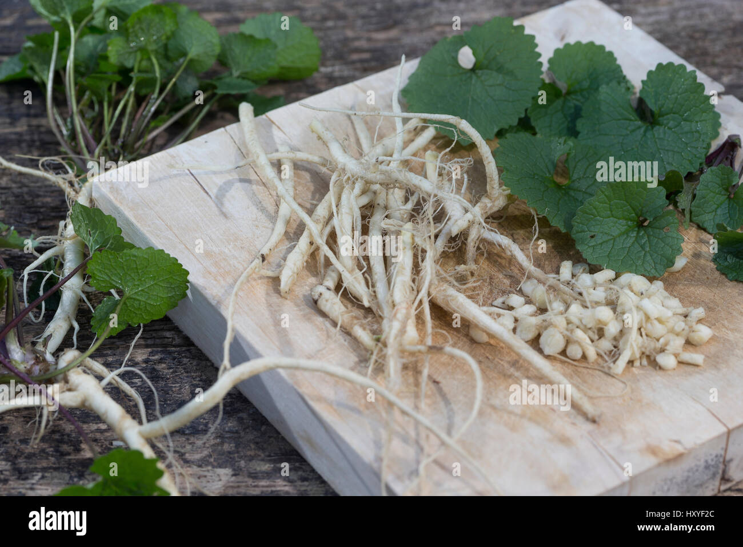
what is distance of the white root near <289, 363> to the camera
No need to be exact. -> Maybe 40 cm.
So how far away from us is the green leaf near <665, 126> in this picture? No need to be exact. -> Its depth is about 48 cm.
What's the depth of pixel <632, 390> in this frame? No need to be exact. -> Roughly 41 cm from the viewpoint.
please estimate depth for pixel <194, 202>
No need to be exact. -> About 47 cm from the camera.
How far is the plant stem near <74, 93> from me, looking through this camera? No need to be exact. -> I'd say 53 cm.
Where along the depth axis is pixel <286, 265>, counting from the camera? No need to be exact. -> That's 44 cm.
